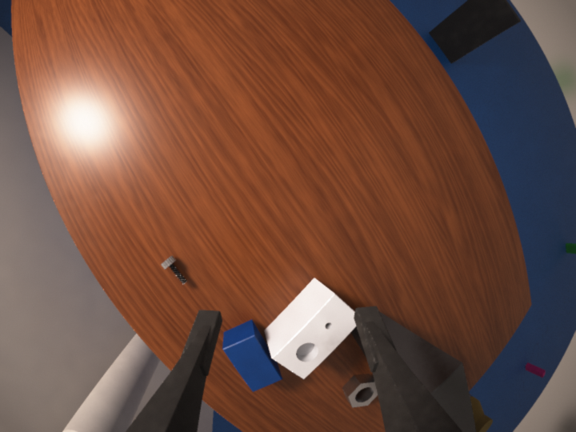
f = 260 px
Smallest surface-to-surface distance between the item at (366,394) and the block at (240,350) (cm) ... 10
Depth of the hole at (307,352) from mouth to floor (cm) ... 1
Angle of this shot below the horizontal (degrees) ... 79
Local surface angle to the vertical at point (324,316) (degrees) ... 90
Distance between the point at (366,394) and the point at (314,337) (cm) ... 16
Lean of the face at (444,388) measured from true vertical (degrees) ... 89
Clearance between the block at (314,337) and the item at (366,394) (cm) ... 9
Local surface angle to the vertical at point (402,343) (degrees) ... 0
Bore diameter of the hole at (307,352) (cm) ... 2
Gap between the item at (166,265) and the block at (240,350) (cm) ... 6
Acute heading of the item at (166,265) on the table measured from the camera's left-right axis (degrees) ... 52
